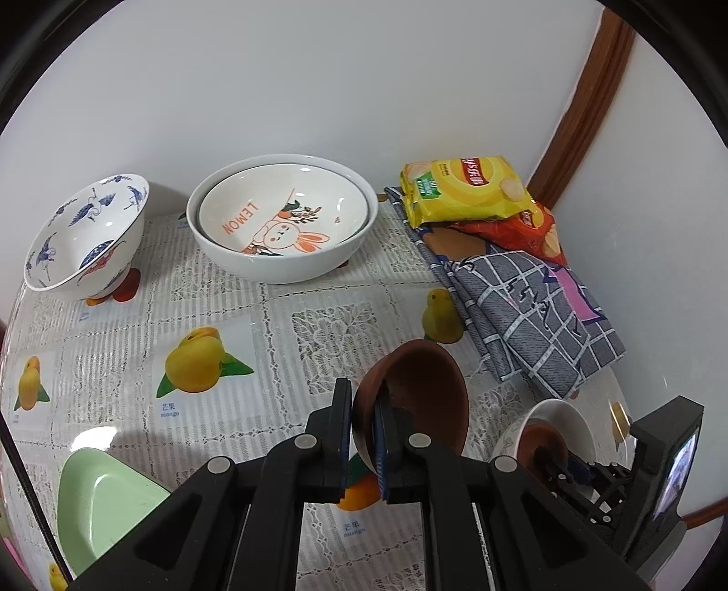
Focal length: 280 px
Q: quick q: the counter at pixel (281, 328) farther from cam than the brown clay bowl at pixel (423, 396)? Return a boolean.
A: true
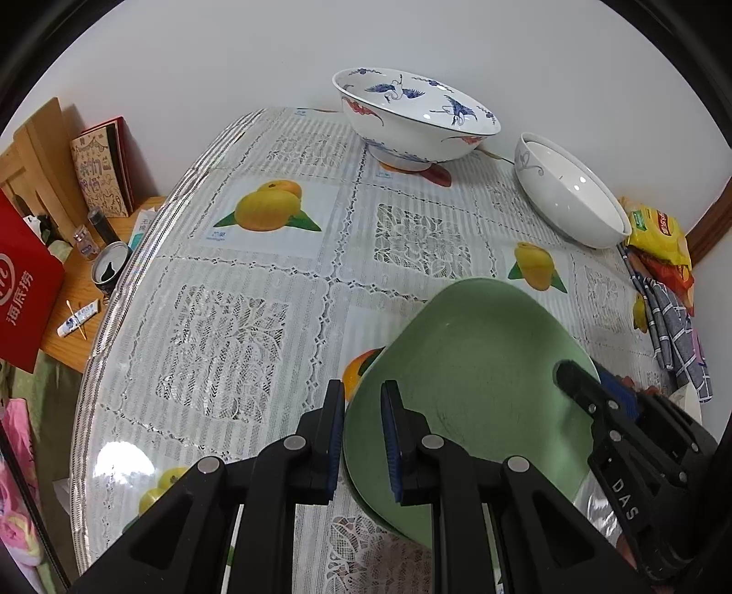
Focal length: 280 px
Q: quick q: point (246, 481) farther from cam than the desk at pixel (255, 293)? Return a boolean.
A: false
